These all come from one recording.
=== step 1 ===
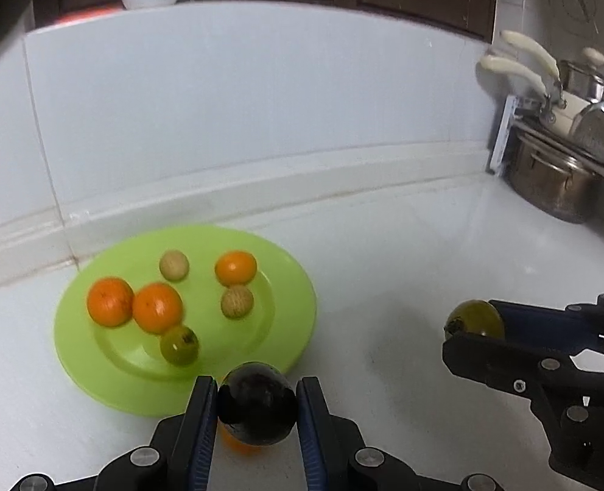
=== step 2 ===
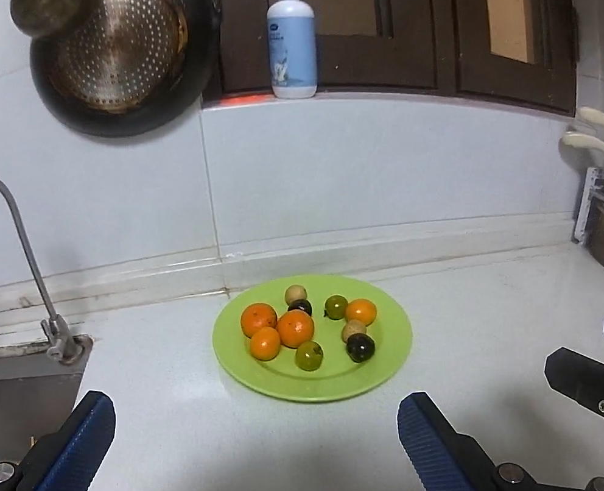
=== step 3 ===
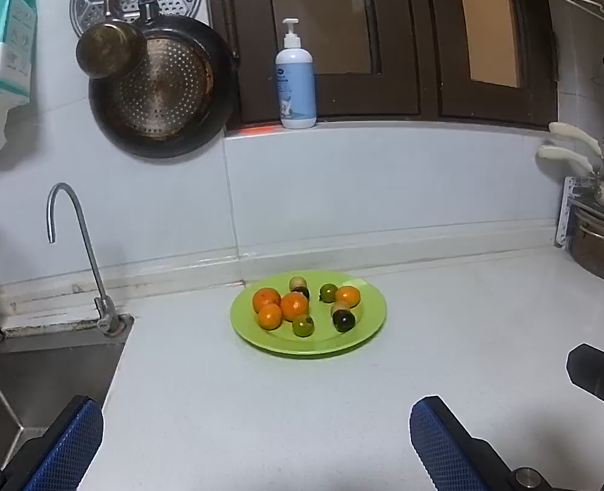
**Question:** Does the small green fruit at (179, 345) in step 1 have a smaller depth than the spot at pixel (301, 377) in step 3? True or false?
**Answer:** True.

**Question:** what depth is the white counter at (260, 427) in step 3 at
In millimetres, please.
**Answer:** About 335 mm.

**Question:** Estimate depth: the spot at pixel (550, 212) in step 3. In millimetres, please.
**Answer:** About 712 mm.

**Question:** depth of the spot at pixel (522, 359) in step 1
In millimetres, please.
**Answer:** About 104 mm.

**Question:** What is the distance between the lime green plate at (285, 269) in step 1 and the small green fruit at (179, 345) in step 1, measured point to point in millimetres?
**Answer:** About 125 mm.

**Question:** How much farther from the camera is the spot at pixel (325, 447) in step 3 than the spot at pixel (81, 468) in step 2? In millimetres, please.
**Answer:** 238 mm.

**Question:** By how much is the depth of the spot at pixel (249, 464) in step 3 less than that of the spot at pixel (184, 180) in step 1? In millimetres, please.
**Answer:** 96 mm.

